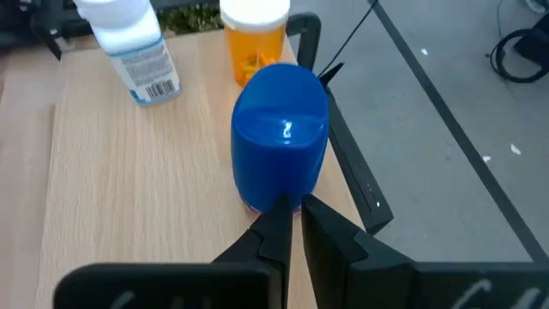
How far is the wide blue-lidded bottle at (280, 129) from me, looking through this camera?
103 mm.
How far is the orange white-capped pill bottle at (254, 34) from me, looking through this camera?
177 mm.
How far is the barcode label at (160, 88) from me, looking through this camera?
205 mm.
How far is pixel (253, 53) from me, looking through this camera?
193 mm.
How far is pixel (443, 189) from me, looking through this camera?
1217 mm.
